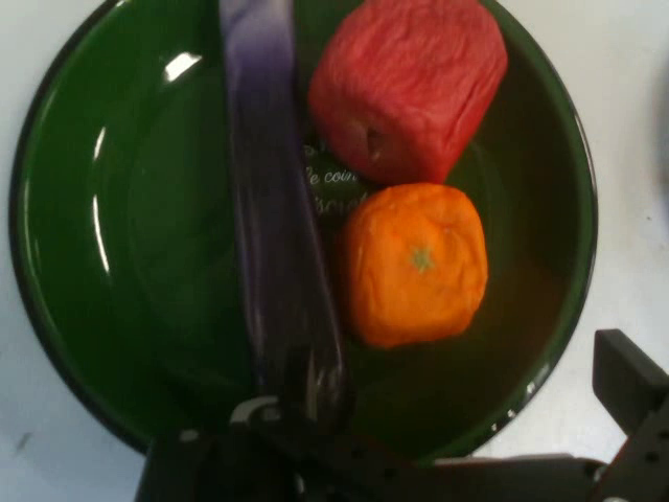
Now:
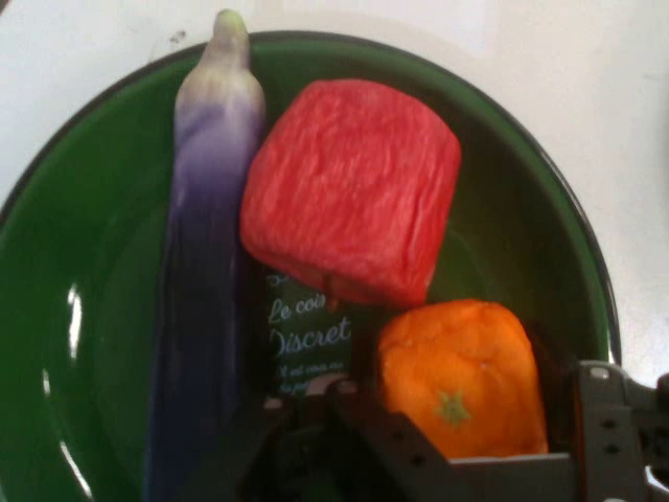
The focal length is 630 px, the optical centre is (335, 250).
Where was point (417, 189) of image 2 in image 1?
[476, 76]
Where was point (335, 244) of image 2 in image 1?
[404, 98]
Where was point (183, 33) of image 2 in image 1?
out of view
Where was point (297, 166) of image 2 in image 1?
[387, 28]
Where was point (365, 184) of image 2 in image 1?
[438, 58]
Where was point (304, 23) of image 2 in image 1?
out of view
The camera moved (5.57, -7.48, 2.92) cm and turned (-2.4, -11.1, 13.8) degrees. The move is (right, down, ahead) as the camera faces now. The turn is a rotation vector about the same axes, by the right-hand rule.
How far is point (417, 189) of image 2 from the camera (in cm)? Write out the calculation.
In image 1: (476, 76)
Lens distortion: small
Without the rotation = (476, 76) rotated by (2.4, 11.1, -13.8) degrees = (560, -10)
Shift in y = -10 - 189 = -199 px
Pixels from centre = -10 - 250 = -260 px
Depth = (focal length * move down - pixels from centre * move ahead) / shift = (630 * (-7.48) - (-260) * 2.92) / (-199) = (-4712.4 - (-759.2)) / (-199) = -3953.2 / (-199) = 19.9 cm
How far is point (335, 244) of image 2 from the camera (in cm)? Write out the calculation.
In image 1: (404, 98)
Lens distortion: small
Without the rotation = (404, 98) rotated by (2.4, 11.1, -13.8) degrees = (488, 36)
Shift in y = 36 - 244 = -208 px
Pixels from centre = 36 - 250 = -214 px
Depth = (focal length * move down - pixels from centre * move ahead) / shift = (630 * (-7.48) - (-214) * 2.92) / (-208) = (-4712.4 - (-624.88)) / (-208) = -4087.52 / (-208) = 19.7 cm
